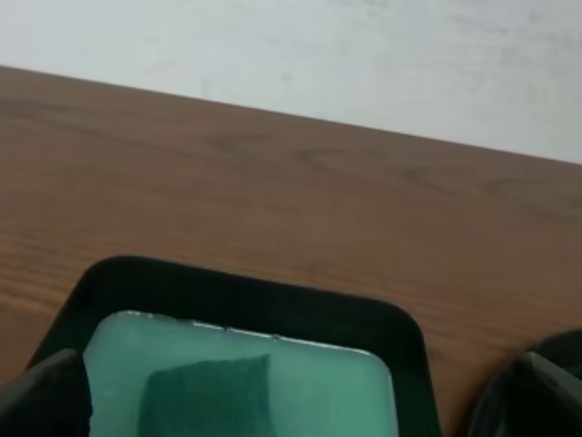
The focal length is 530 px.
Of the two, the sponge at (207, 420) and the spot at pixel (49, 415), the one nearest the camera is the spot at pixel (49, 415).
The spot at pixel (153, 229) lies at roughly 39.4 cm from the camera.
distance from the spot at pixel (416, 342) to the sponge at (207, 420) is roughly 12.9 cm
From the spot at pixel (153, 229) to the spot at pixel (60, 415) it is 31.5 cm.
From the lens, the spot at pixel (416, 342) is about 30.2 cm away.
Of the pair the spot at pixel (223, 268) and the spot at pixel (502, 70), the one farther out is the spot at pixel (502, 70).
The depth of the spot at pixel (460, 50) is 57.4 cm.
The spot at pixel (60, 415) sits 8.7 cm from the camera.
